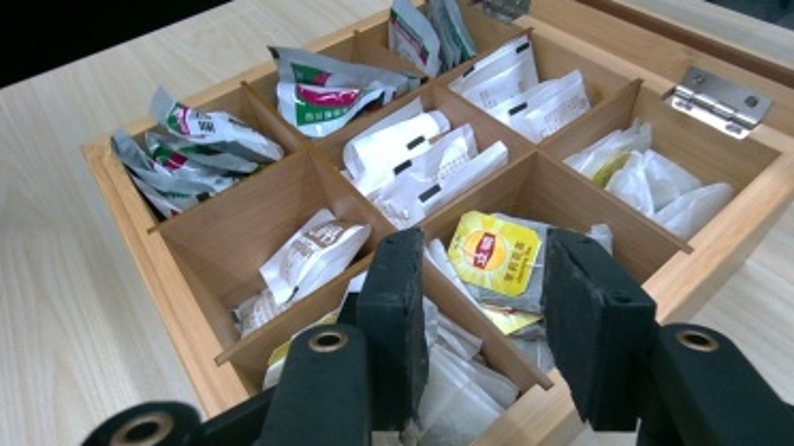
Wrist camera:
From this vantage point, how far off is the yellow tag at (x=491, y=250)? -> Approximately 0.175 m.
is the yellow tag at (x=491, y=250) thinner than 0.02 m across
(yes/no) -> No.
